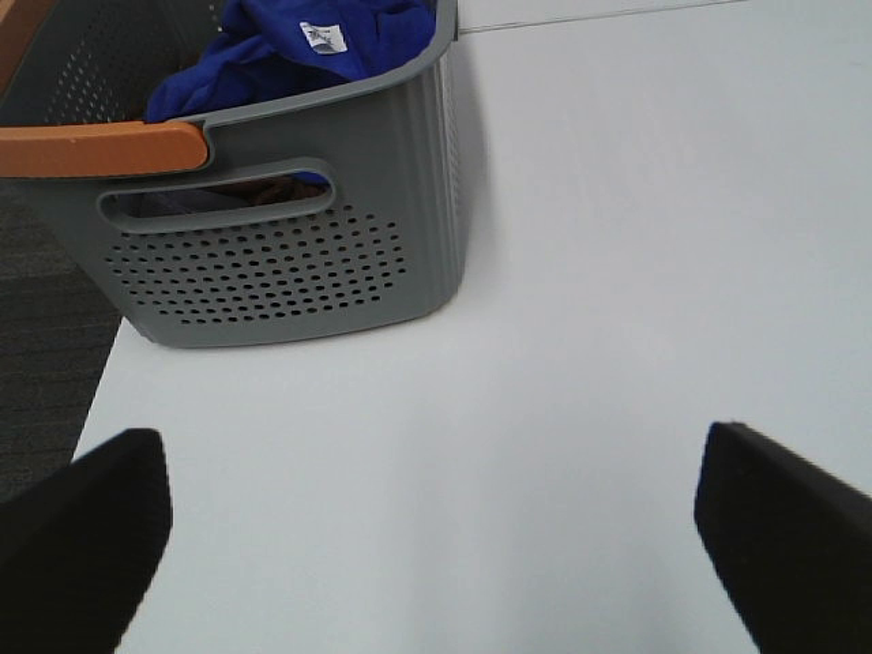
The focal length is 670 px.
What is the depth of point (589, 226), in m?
0.49
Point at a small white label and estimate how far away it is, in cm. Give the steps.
Location: (323, 34)
Edges: (305, 37), (345, 41)
Size in pixels = √((345 - 305)² + (41 - 37)²) = 40 px
True size ≈ 3.3 cm
Distance from the camera = focal length · true size / size in pixels = 670 · 3.3 / 40 = 55.3 cm
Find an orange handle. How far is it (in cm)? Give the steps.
Location: (102, 147)
Edges: (102, 123), (104, 176)
Size in pixels = √((104 - 102)² + (176 - 123)²) = 53 px
True size ≈ 2.5 cm
Distance from the camera = focal length · true size / size in pixels = 670 · 2.5 / 53 = 31.6 cm
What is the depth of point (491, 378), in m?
0.42
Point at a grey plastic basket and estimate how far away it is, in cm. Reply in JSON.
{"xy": [286, 259], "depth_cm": 38.9}
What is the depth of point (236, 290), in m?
0.41
